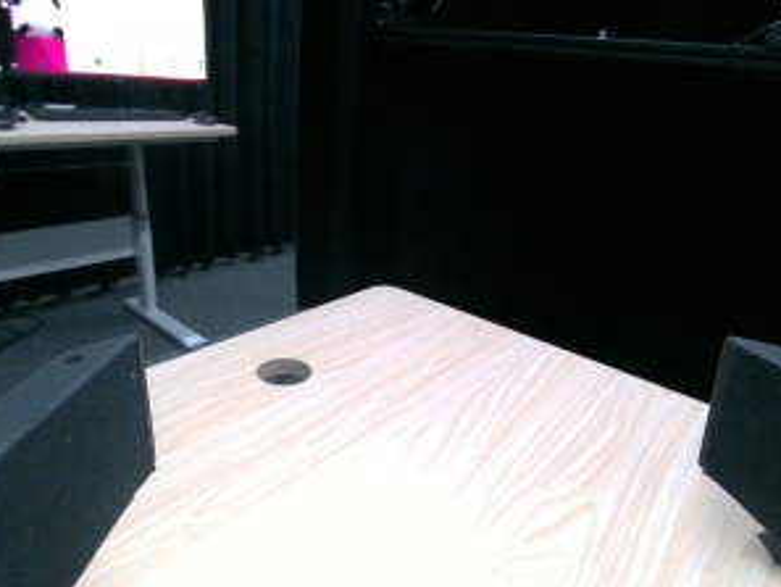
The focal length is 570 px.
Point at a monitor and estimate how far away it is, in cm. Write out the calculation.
Location: (72, 38)
Endpoints: (3, 40), (203, 40)
Span in pixels = 203 - 3 = 200 px
True span ≈ 60.2 cm
Depth = focal length * true span / span in pixels = 570 * 60.2 / 200 = 171.6 cm
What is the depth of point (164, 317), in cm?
213.2
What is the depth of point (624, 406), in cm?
52.1
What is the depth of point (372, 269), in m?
1.855
